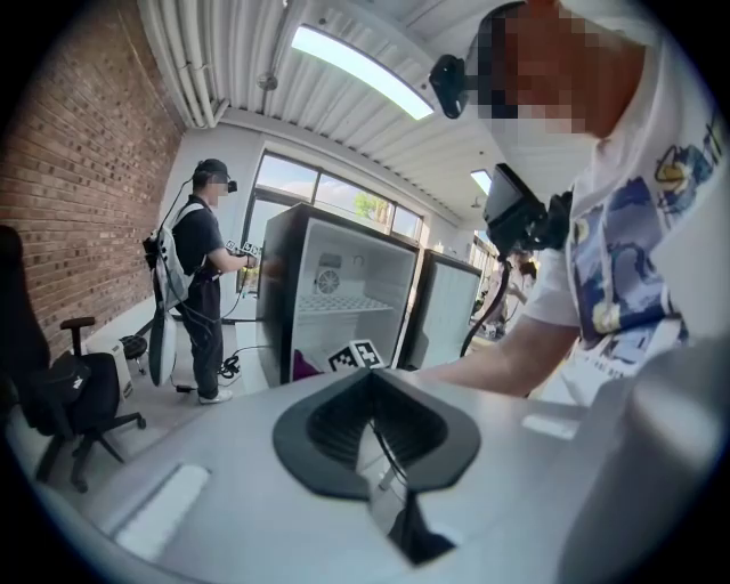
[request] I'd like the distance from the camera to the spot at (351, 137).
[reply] ~1.89 metres
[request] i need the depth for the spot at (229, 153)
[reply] ~1.46 metres
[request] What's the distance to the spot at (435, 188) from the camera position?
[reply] ~2.91 metres
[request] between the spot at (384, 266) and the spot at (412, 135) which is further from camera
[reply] The spot at (412, 135)
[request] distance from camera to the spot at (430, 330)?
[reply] ~0.55 metres
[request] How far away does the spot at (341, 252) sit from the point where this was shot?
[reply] ~0.57 metres
